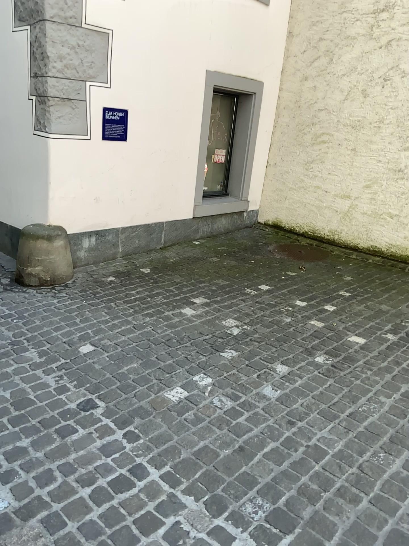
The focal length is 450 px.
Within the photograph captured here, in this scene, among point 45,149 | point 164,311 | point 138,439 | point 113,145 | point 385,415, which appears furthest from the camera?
point 113,145

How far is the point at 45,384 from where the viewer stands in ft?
8.02

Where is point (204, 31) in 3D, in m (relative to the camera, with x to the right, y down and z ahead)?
(-0.01, -2.49, 4.74)

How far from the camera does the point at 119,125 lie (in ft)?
13.3

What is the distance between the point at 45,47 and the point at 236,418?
319 centimetres

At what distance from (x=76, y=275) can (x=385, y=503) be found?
10.1 feet

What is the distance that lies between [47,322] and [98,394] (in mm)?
1011

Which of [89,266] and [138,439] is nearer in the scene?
[138,439]

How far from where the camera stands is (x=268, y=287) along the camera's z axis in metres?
4.02

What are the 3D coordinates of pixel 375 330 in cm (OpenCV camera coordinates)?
(121, 42, 325)

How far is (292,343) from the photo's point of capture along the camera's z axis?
118 inches

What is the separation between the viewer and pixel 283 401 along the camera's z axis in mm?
2369

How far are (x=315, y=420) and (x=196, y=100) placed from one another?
3657mm

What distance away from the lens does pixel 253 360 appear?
9.07ft

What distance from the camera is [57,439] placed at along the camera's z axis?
2025 millimetres

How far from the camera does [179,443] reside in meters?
2.04

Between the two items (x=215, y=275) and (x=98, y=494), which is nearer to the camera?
(x=98, y=494)

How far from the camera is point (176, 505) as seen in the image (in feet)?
5.61

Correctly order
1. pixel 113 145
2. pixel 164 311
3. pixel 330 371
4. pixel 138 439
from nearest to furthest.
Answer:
pixel 138 439
pixel 330 371
pixel 164 311
pixel 113 145

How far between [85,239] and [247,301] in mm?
1663

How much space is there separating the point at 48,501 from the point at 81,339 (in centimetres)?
133

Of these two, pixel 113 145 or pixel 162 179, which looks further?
pixel 162 179

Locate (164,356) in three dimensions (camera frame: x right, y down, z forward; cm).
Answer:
(-25, 52, 277)
